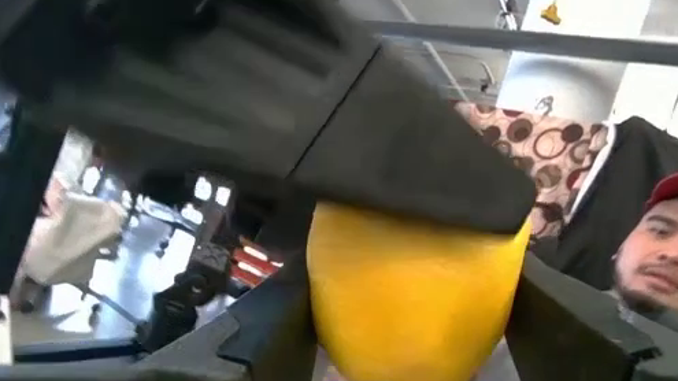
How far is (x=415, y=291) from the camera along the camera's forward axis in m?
0.075

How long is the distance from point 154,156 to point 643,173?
1.361 meters

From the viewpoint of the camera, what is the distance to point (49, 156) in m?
0.489

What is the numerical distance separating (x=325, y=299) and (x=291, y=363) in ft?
0.041

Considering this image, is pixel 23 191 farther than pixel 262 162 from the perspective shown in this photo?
Yes

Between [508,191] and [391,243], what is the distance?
2.1cm

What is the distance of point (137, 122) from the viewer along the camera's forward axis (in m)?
0.071

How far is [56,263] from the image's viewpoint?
6.738 feet

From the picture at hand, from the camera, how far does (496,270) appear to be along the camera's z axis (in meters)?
0.074

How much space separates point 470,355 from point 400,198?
0.115 ft

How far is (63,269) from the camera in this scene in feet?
6.810

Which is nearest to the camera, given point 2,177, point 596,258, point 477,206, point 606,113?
point 477,206

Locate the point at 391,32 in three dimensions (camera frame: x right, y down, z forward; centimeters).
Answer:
(24.7, -74.4, 209.2)

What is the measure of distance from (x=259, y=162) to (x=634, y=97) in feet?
9.140

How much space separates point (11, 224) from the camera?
18.51 inches

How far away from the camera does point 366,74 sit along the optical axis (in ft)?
0.234

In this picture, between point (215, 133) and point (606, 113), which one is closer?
point (215, 133)

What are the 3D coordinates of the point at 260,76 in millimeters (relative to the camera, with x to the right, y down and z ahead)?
(-13, -19, 74)

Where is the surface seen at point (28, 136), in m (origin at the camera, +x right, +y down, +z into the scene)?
(-0.318, -0.055, 0.470)

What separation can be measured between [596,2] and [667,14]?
1108 mm

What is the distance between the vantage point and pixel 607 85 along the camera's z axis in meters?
1.755

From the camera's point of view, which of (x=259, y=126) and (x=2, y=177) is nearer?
(x=259, y=126)

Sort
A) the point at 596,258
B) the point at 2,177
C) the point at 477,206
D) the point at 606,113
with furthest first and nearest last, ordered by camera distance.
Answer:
the point at 606,113 → the point at 596,258 → the point at 2,177 → the point at 477,206
